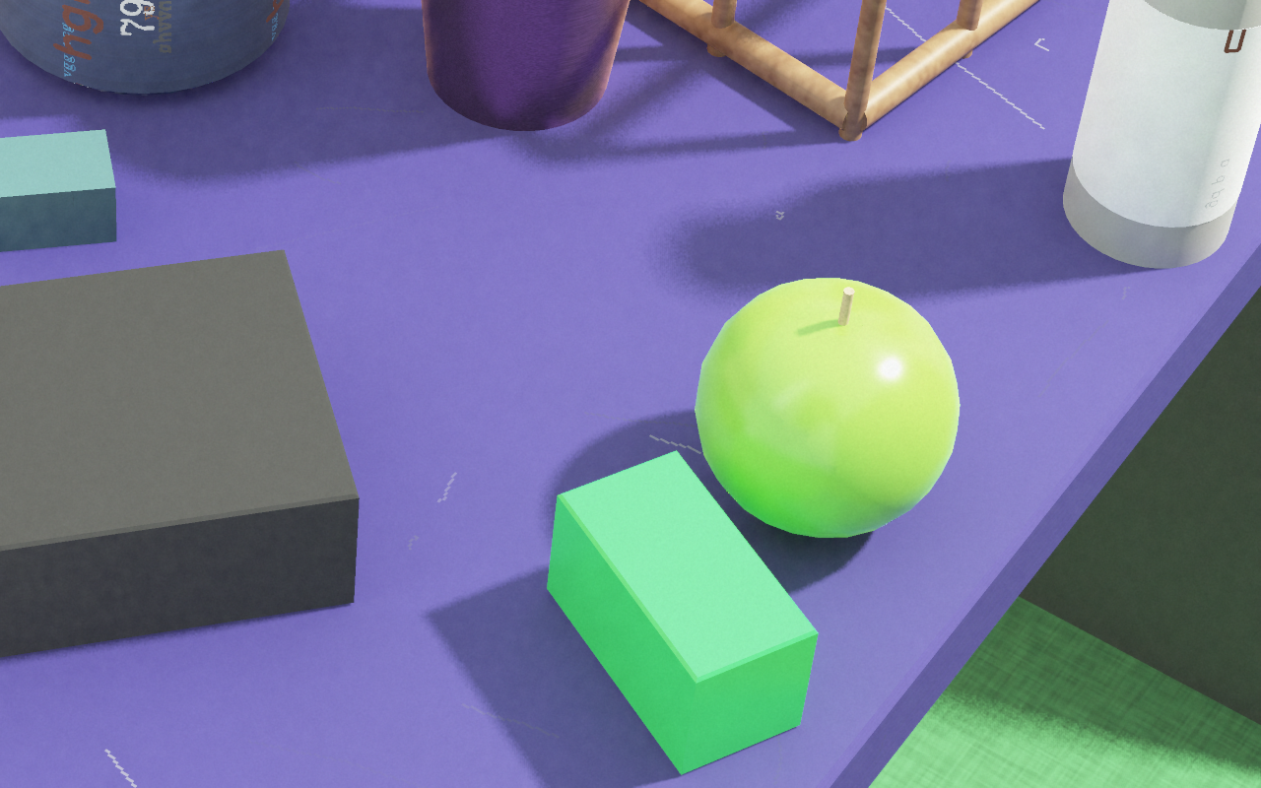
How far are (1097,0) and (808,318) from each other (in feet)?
0.730

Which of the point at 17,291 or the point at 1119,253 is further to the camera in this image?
the point at 1119,253

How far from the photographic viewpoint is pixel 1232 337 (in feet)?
6.105

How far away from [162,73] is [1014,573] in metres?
0.258

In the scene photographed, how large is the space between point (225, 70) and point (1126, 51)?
0.775ft

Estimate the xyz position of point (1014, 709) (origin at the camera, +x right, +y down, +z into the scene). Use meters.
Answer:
(0.218, 0.180, 2.017)

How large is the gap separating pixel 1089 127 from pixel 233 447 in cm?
25.0

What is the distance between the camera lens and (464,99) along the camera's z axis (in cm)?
93.9

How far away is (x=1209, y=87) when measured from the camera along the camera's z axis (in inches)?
34.72

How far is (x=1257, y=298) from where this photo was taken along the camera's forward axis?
1.835 meters

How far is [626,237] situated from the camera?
91.8 centimetres

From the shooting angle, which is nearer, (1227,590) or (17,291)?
(17,291)

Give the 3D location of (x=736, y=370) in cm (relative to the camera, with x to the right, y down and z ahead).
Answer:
(2.5, -0.5, 82.2)

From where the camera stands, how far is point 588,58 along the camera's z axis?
0.929m

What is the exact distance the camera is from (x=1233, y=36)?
871 millimetres

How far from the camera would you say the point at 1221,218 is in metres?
0.923

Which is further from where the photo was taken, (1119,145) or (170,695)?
(1119,145)

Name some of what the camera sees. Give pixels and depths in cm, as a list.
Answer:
- block (680,611): 78.7 cm
